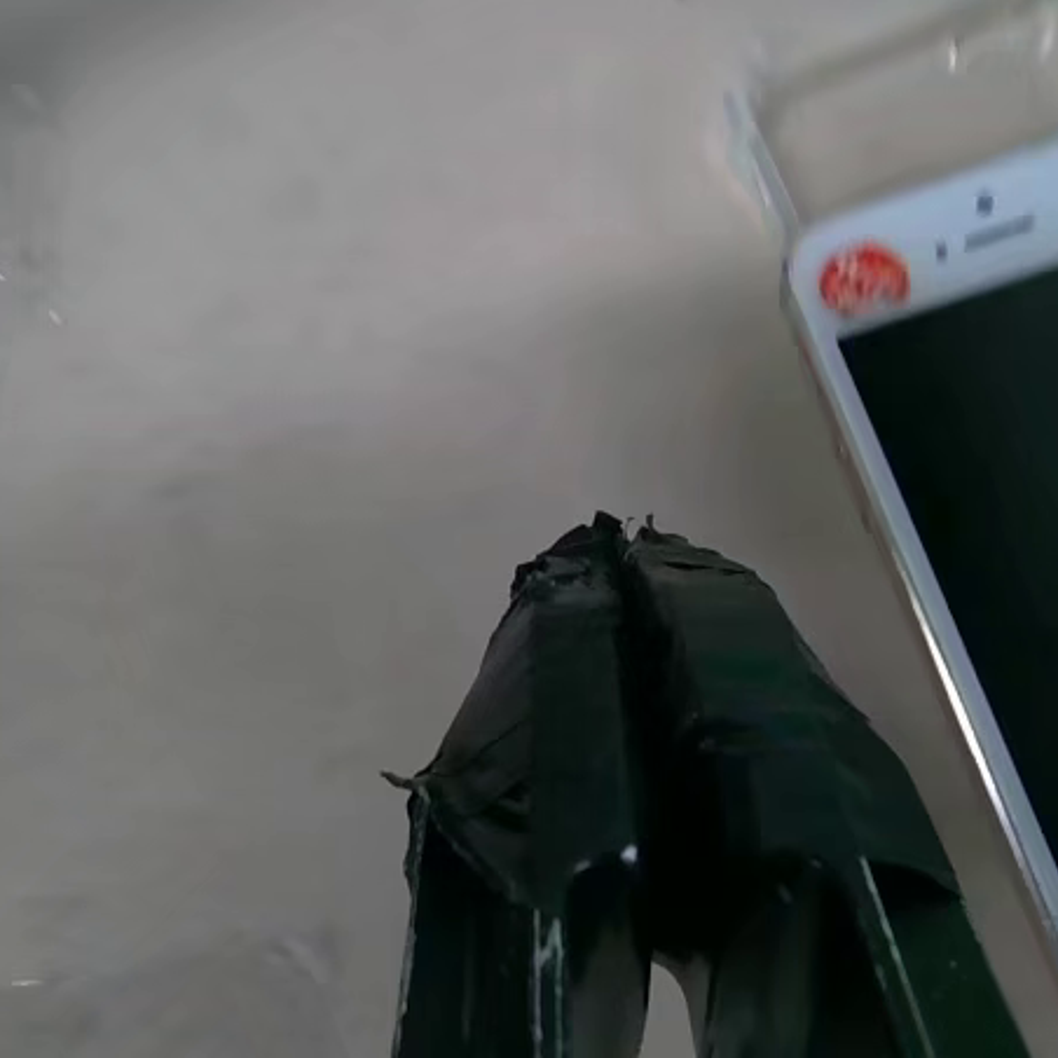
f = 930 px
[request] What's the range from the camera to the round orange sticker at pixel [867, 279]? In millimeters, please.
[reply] About 128 millimeters from the camera.
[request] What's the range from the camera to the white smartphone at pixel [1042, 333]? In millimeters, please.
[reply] About 124 millimeters from the camera.
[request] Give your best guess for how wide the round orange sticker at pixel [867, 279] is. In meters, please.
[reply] About 0.012 meters across.
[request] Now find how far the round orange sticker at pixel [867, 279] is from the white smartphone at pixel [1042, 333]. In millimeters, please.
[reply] Approximately 24 millimeters.
